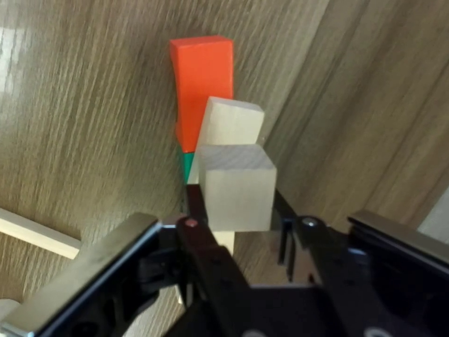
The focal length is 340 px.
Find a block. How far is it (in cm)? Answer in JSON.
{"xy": [201, 55], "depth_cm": 17.4}
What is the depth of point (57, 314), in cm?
8.3
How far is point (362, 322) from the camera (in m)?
0.074
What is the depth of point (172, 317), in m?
0.297
